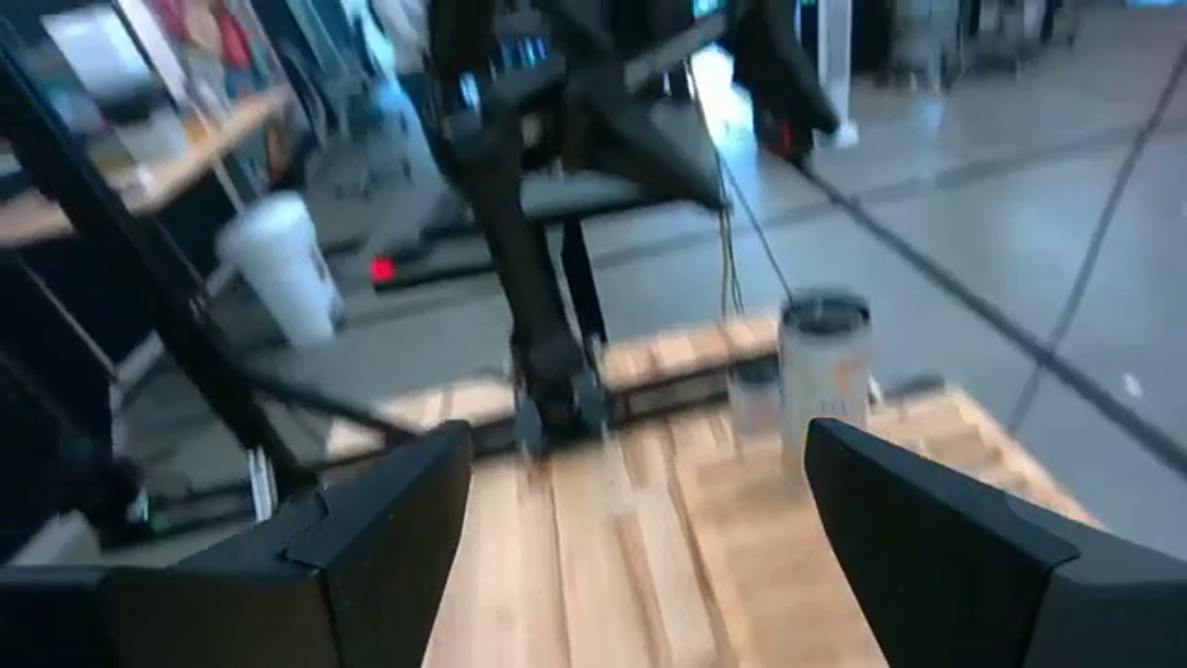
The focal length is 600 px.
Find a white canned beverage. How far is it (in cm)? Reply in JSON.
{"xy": [826, 314], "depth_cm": 37.7}
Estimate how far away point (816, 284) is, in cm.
244.7
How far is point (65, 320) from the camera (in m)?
2.653
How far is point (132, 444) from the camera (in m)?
2.531
